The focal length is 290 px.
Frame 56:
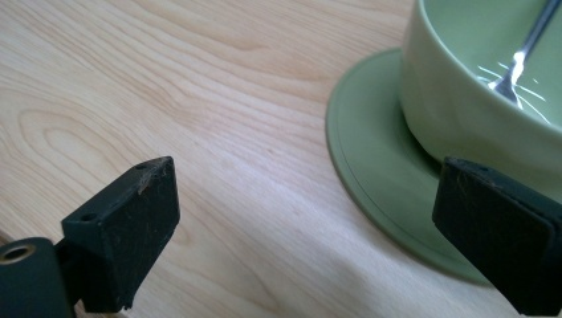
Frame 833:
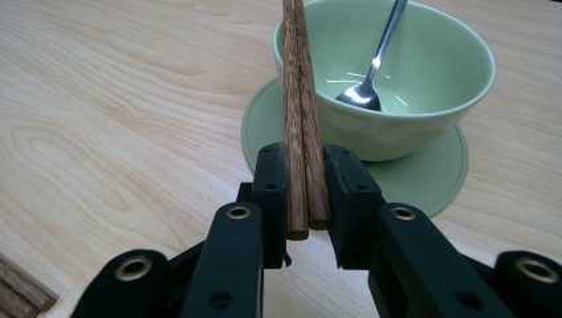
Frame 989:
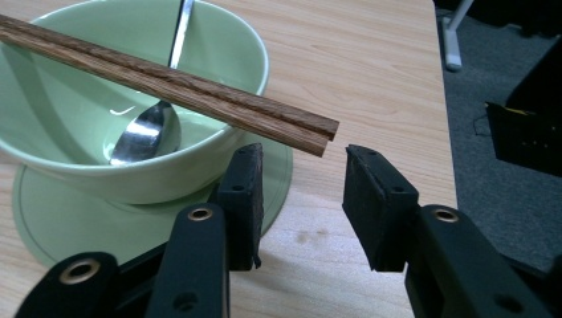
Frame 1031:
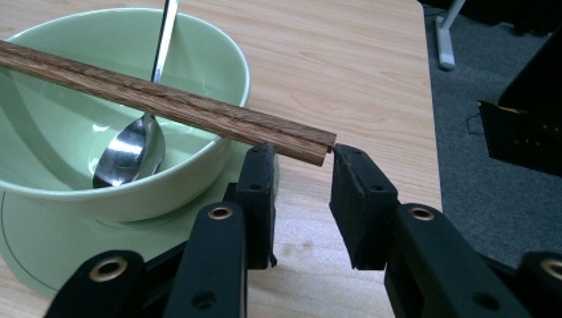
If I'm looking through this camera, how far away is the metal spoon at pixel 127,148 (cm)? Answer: About 15.2 centimeters.
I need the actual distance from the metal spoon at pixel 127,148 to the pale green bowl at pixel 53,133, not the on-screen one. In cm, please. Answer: About 4.4 centimeters.
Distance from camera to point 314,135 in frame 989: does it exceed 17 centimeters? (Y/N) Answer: N.
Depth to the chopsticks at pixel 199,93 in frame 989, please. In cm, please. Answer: About 9.5 centimeters.
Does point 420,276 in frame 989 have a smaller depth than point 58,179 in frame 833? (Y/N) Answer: Y.
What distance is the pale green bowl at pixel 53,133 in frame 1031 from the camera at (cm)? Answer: About 15.6 centimeters.
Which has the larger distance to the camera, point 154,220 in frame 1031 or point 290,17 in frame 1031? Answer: Point 290,17 in frame 1031.
